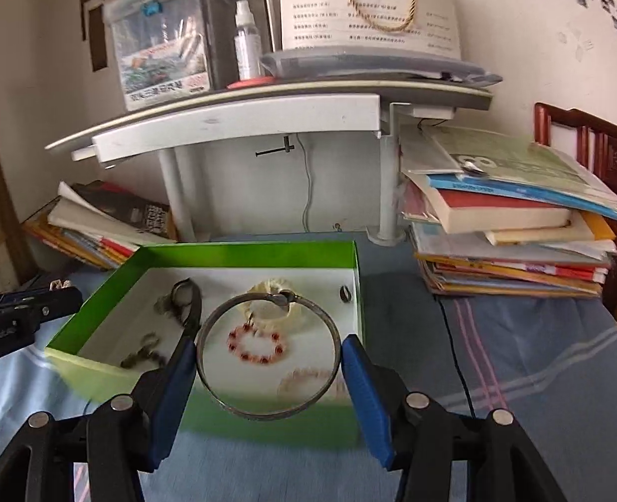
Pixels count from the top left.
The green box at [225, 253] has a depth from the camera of 36.0 cm.
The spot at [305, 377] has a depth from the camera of 26.3 cm.
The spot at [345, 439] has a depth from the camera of 18.6 cm.
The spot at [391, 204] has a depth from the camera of 46.4 cm.
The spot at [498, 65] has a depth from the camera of 39.6 cm.
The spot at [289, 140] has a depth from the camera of 45.8 cm.
